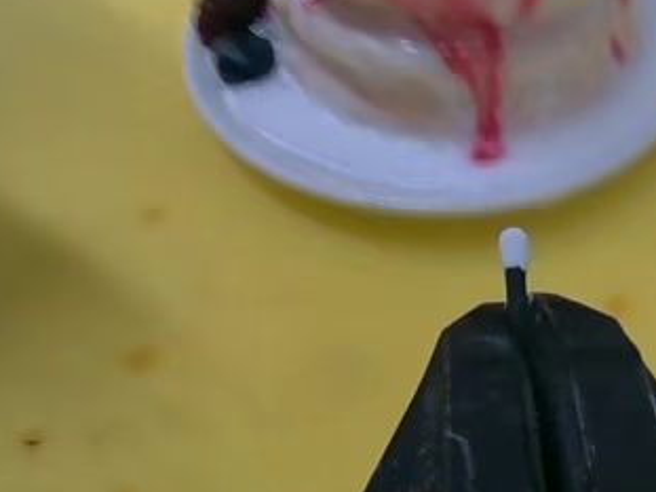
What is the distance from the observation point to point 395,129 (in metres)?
0.184

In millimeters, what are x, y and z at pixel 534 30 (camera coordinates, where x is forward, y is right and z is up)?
(164, 42, 44)

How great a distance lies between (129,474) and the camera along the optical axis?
6.40 inches

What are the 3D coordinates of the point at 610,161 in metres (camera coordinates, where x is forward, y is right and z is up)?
(0.177, 0.063, 0.019)

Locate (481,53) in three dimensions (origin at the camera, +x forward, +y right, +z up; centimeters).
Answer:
(16.6, 3.2, 3.9)

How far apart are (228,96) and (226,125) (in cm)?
1.0

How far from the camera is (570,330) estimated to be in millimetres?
79

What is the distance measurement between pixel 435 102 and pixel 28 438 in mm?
104

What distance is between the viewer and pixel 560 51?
169mm

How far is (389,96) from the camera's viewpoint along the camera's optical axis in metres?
0.179

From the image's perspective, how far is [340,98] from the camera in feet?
0.616

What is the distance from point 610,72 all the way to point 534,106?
0.021 meters

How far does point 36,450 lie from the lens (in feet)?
0.550

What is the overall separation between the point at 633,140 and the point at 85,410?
0.422ft

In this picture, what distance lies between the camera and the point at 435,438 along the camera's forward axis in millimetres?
69

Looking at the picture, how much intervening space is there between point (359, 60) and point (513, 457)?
0.125 meters

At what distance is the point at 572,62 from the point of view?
0.565ft

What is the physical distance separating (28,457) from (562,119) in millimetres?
128
